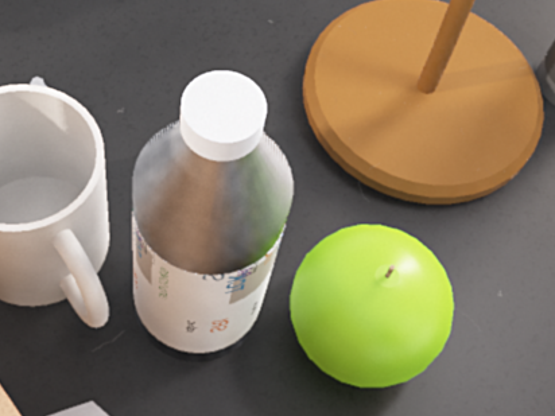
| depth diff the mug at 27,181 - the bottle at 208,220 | 15.4 cm |
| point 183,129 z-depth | 33.4 cm |
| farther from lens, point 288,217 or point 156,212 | point 288,217 |
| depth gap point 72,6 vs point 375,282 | 13.9 cm |
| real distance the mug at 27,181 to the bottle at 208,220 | 19.0 cm |
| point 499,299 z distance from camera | 51.9 cm |
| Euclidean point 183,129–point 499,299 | 25.1 cm |
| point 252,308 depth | 44.7 cm |
